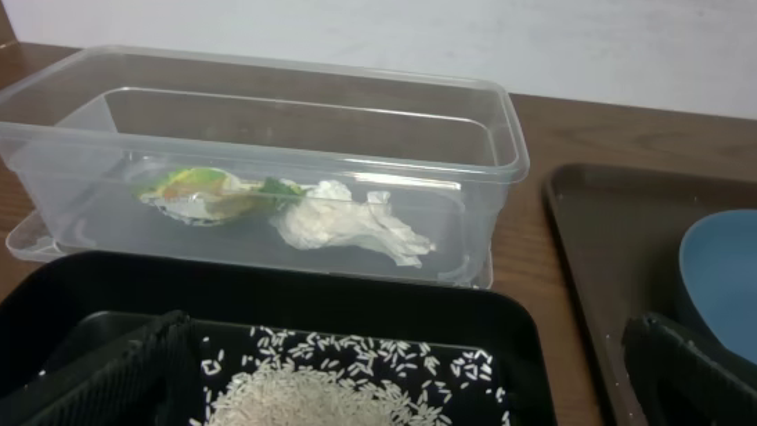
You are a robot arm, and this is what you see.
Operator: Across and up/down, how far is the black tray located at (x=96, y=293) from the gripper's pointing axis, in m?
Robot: In the gripper frame, pointing the fingers straight at the black tray located at (x=96, y=293) calls for a shift of 0.180 meters to the left and 0.100 meters down.
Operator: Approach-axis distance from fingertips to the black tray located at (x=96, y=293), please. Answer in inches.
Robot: It's 5.0 inches.
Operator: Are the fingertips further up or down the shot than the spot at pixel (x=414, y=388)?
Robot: In the shot, the fingertips appear further up.
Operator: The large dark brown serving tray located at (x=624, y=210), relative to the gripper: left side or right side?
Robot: Right, no doubt.
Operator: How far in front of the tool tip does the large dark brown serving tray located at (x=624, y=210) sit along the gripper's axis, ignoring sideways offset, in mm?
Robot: About 266 millimeters along the axis.
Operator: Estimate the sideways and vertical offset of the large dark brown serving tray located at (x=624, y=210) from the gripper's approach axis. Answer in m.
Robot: Move 0.185 meters to the right and 0.125 meters down.
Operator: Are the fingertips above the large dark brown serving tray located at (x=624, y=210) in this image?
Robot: No.
